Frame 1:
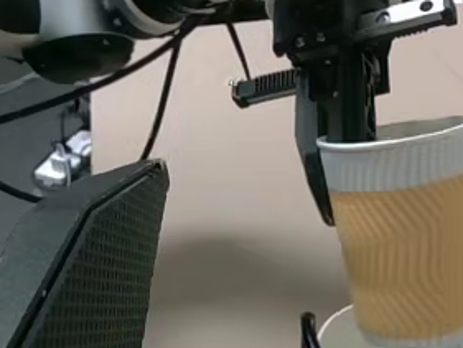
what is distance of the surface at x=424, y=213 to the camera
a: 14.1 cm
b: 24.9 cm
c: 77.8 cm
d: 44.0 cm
b
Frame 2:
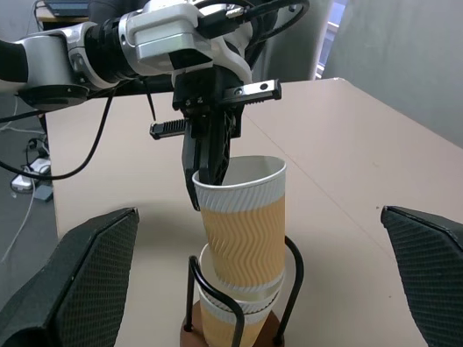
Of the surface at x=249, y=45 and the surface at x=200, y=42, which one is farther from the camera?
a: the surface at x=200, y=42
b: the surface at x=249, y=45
b
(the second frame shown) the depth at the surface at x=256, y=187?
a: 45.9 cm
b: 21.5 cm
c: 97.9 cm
b
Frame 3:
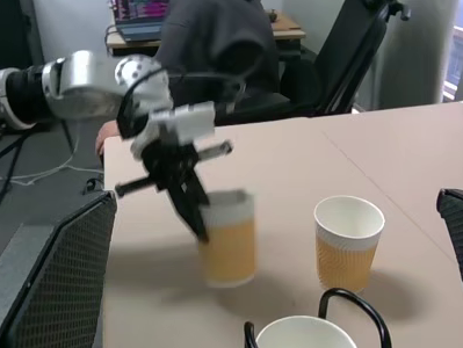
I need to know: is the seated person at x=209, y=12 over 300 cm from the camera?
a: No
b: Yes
a
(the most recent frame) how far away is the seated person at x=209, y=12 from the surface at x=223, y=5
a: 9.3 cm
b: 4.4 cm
b
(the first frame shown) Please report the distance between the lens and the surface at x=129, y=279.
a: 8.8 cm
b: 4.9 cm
a
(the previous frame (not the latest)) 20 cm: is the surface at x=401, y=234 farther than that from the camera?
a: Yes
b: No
b
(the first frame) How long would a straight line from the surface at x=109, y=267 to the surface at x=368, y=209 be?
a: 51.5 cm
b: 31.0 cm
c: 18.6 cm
c
